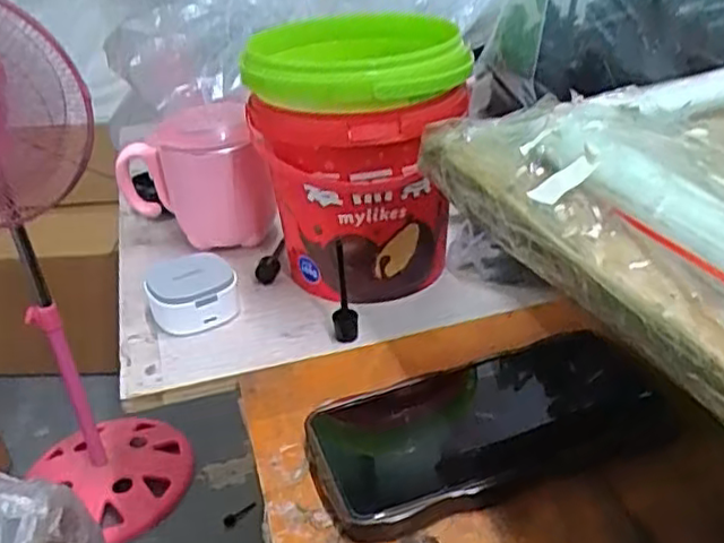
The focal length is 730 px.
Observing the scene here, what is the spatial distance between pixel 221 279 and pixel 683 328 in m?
0.303

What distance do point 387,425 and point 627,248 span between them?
1.027 ft

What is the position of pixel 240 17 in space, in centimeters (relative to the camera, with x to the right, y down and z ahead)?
(-11.0, -23.1, 66.0)

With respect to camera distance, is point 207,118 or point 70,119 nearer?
point 207,118

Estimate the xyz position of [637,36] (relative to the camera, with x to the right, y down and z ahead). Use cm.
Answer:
(14.7, -12.5, 38.8)

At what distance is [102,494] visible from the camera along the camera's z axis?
1.238 metres

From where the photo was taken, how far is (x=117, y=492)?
124.4 cm

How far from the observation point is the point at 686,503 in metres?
0.305

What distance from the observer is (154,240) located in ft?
1.836

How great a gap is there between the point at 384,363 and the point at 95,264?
44.97 inches

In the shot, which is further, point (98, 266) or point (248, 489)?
point (98, 266)

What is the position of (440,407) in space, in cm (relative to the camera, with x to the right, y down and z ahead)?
(5.6, 9.6, 51.5)

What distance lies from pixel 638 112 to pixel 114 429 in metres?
1.301

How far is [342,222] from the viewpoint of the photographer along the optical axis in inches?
16.86

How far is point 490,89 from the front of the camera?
513 millimetres

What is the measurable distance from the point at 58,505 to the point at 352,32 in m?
0.508

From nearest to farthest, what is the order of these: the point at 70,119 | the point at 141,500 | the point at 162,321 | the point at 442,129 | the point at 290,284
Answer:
1. the point at 442,129
2. the point at 162,321
3. the point at 290,284
4. the point at 70,119
5. the point at 141,500

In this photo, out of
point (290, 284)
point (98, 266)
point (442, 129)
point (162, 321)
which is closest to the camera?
point (442, 129)

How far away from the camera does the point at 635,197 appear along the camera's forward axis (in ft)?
0.765

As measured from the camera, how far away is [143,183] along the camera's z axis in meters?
0.584

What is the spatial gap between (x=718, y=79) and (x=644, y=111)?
5.4 centimetres

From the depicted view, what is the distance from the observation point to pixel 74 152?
1020mm

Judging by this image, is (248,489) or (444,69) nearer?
(444,69)
